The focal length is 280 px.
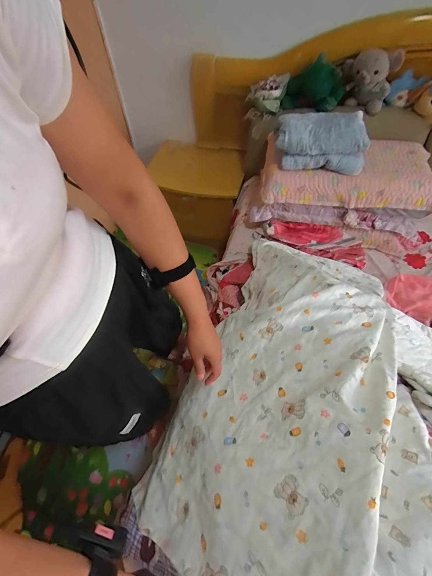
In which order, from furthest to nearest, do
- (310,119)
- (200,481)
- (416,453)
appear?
(310,119) > (200,481) > (416,453)

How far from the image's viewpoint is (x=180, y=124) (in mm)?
1773

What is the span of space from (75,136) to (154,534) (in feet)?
2.29

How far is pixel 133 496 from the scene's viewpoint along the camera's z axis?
2.297 ft

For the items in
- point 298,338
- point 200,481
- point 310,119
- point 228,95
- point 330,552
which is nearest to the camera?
point 330,552

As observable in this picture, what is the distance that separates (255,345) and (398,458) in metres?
0.36

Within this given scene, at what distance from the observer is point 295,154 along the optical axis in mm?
1040

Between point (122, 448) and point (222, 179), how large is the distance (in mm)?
1562

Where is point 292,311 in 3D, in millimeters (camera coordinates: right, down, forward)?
(205, 63, 751)

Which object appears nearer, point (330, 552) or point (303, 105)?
point (330, 552)

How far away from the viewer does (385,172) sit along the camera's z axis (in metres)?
1.08

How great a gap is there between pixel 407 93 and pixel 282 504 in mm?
1569

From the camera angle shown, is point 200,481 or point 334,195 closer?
point 200,481

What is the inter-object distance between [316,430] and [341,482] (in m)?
0.09

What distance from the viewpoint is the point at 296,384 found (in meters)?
0.65

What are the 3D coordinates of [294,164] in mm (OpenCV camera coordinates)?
(306, -481, 1092)

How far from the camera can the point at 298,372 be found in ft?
2.18

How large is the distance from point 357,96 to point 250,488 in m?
1.54

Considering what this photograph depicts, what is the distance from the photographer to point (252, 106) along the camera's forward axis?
1.42 meters

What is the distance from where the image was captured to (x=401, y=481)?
1.565 feet

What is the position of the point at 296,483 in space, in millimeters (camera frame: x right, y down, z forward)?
(141, 344, 496)

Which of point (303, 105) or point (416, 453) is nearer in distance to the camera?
point (416, 453)

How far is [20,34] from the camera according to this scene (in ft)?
0.63
